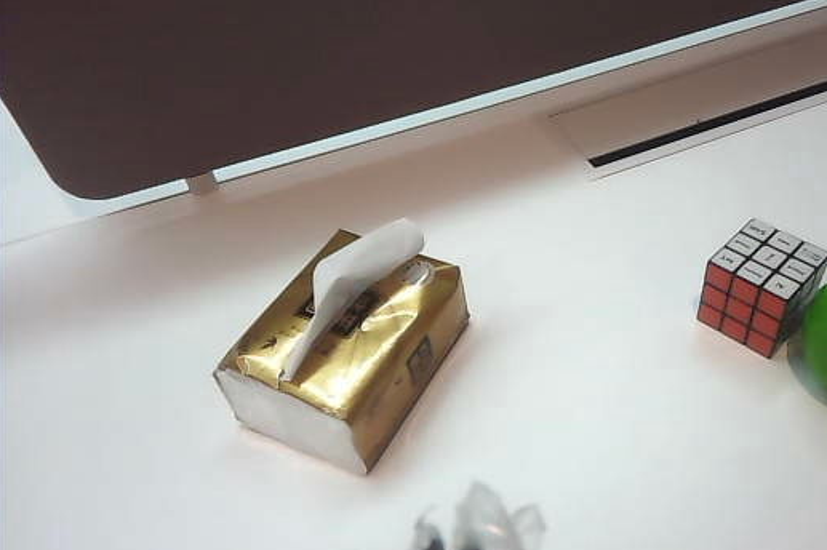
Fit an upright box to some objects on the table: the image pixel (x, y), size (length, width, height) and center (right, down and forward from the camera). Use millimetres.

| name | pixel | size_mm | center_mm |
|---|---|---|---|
| gold tissue pack | [362, 376] | [133, 96, 66] | [-35, 48, 475] |

